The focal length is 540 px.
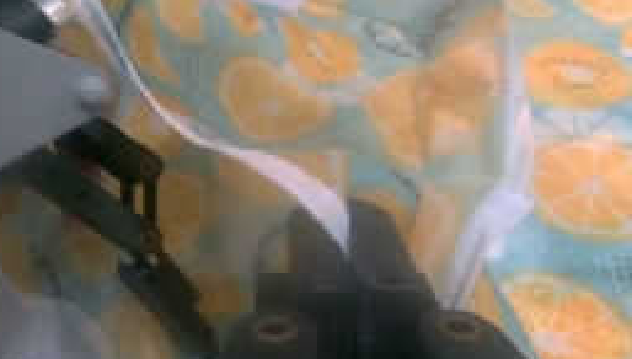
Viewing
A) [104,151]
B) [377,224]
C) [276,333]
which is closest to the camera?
[276,333]

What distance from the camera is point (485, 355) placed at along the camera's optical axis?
2.60 inches

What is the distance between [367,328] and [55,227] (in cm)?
15.9

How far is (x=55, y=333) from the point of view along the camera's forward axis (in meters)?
0.184

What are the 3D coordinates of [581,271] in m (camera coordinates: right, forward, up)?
(0.090, 0.184, -0.031)

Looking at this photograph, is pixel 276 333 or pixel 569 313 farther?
pixel 569 313

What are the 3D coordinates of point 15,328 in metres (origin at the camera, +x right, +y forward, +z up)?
(-0.111, 0.188, -0.055)

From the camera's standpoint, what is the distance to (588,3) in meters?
0.265

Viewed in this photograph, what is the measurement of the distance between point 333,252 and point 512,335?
106mm

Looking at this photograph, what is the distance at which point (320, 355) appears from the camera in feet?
0.256

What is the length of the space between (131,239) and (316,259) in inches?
3.34

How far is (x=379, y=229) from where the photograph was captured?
100mm

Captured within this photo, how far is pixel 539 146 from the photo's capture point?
8.74 inches

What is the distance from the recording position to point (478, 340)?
69 mm

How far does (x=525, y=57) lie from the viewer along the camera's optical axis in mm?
259

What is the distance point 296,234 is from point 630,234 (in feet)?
0.482

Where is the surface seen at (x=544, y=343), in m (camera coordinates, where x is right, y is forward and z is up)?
(0.072, 0.169, -0.052)

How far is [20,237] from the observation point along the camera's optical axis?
19.6cm

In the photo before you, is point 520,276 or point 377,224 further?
point 520,276

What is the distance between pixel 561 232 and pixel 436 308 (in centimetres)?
13.3

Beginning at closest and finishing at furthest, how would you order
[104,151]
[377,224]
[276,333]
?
[276,333], [377,224], [104,151]

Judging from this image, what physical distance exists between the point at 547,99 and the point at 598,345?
0.114 metres
